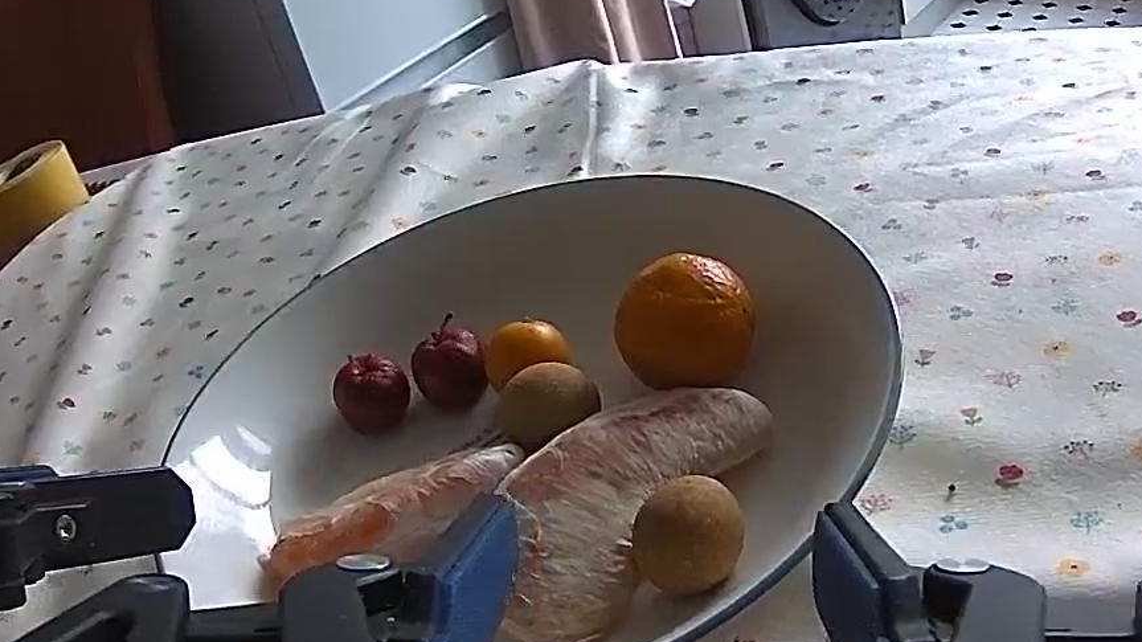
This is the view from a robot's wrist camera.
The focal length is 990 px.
Prompt: Tap the orange located at (687, 314) on its side nearest the yellow tape roll. Does it scoot right or left as the camera sees it?
Response: right

Prompt: When a scanner sweeps this picture from top to bottom, does it reach the brown fruit located at (687, 530) earlier than the orange located at (687, 314)?
Response: no

Prompt: If I put my fingers on the left side of the yellow tape roll, from the camera's view, are they between the yellow tape roll and the brown fruit located at (687, 530)?
Response: no

Prompt: Moving at the same steady speed straight from the camera, which could the gripper reach first, the yellow tape roll or the brown fruit located at (687, 530)?
Response: the brown fruit

